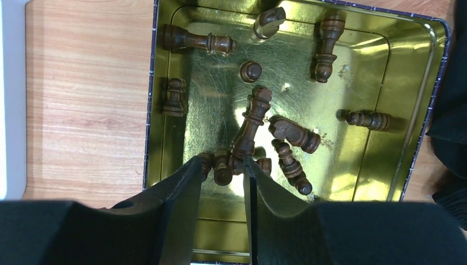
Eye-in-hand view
### How far away from the fingertips is the shiny gold rectangular tin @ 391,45? Answer in centimetres.
Around 15.6 cm.

### How much farther forward along the gripper's pointing direction is the black cloth @ 446,132 than the fingertips? Answer in centimetres.
Around 3.2 cm.

### do i go right to grab the black cloth @ 446,132?
Yes.

